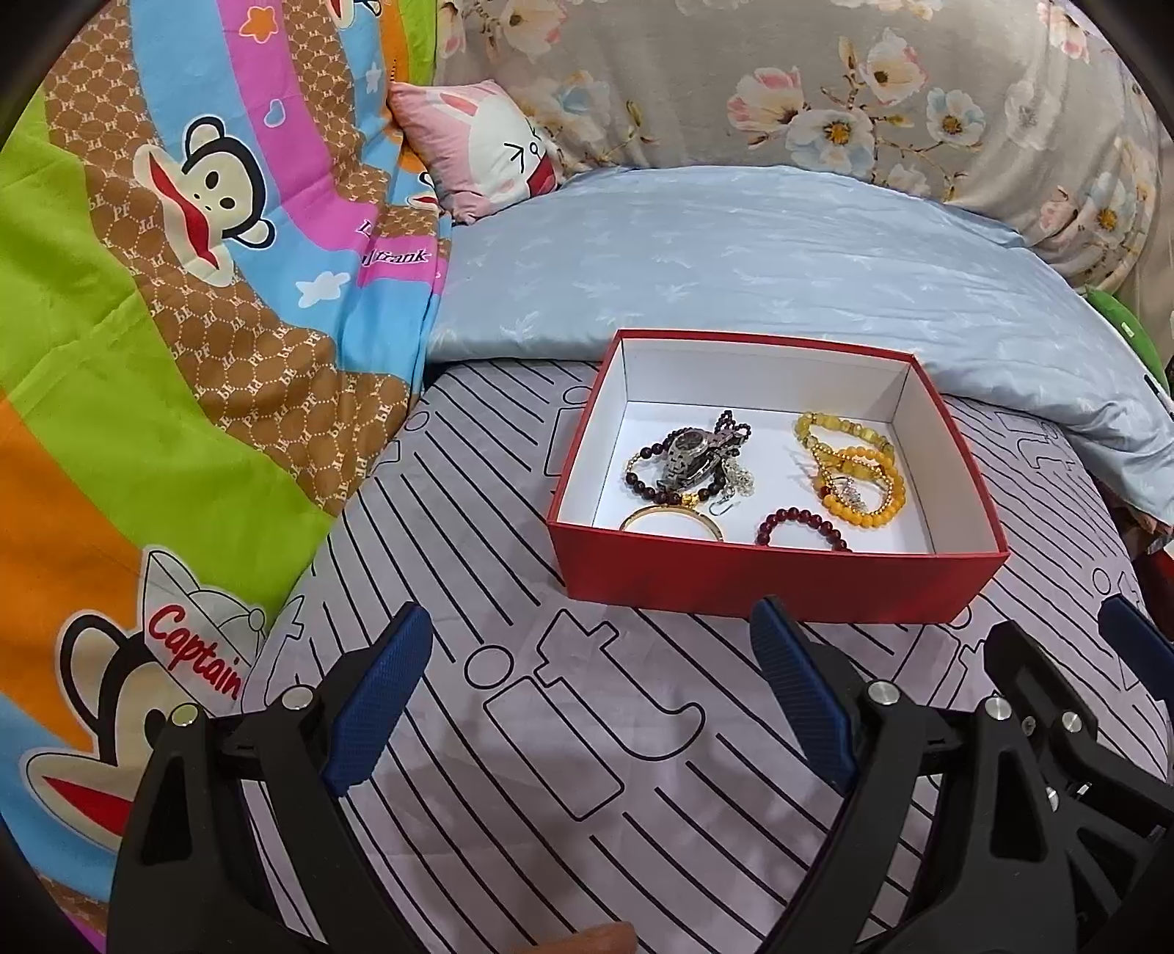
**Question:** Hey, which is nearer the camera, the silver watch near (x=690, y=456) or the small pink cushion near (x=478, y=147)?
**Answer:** The silver watch

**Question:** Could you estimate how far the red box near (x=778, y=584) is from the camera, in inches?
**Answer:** Approx. 7.3 inches

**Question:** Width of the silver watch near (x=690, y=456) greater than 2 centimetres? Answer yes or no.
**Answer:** Yes

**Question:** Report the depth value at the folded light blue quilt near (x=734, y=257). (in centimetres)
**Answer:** Approx. 47.4 centimetres

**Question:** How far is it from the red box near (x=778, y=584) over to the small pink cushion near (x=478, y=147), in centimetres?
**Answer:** Approx. 88.2 centimetres

